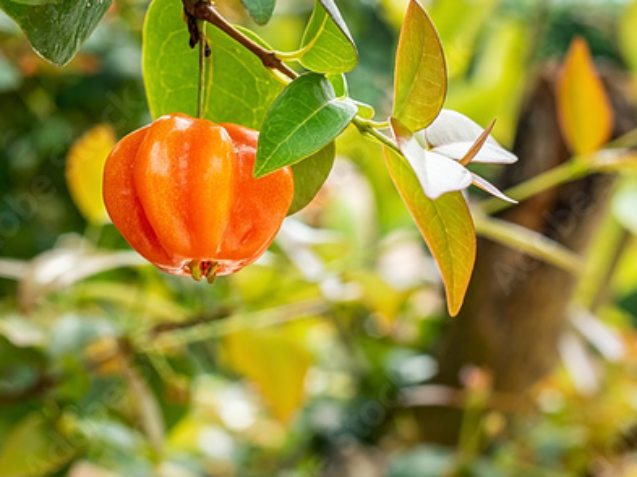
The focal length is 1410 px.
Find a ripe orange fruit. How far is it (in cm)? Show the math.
Pixel: (195, 195)
Opposite edges: (107, 166), (281, 226)
Span in pixels = √((281 − 107)² + (226 − 166)²) = 184 px
Actual span ≈ 2.6 cm
Distance = focal length × actual span / span in pixels = 1410 × 2.6 / 184 = 19.9 cm
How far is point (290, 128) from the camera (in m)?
0.18
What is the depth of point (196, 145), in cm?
19.8
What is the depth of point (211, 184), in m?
0.20
